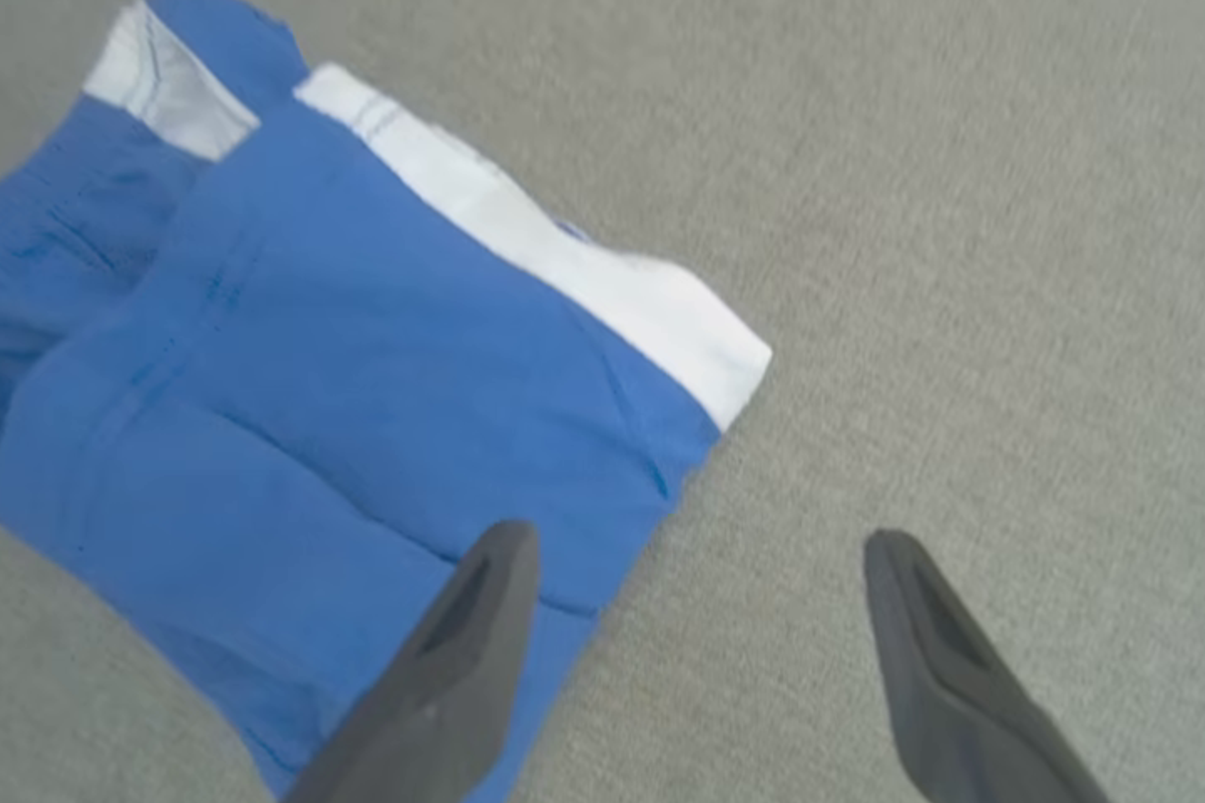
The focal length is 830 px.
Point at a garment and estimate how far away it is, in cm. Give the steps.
Position in the image: (255, 350)
Endpoints: (137, 627), (438, 131)
Apparent size = sqrt((438 - 137)**2 + (627 - 131)**2) = 580 px
Actual size ~ 12.6 cm
Depth = focal length * actual size / apparent size = 830 * 12.6 / 580 = 18.0 cm
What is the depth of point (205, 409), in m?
0.171
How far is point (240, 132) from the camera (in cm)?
18.9
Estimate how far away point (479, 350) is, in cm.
18.1
